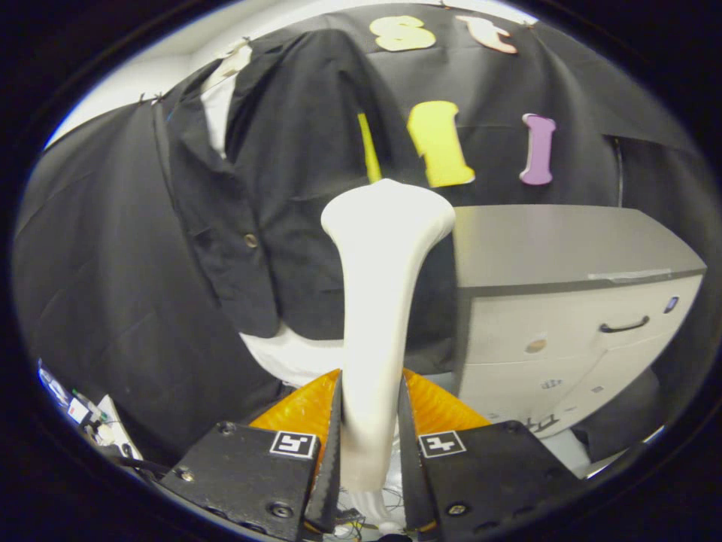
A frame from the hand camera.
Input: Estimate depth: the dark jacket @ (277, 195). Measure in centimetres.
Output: Its depth is about 29.1 cm.
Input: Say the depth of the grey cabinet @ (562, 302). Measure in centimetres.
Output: About 20.6 cm.
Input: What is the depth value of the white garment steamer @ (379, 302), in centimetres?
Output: 13.0 cm from the camera.
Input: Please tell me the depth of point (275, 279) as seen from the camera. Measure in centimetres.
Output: Depth: 35.9 cm.
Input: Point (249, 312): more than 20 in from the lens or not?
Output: no
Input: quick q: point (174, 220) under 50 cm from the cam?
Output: no
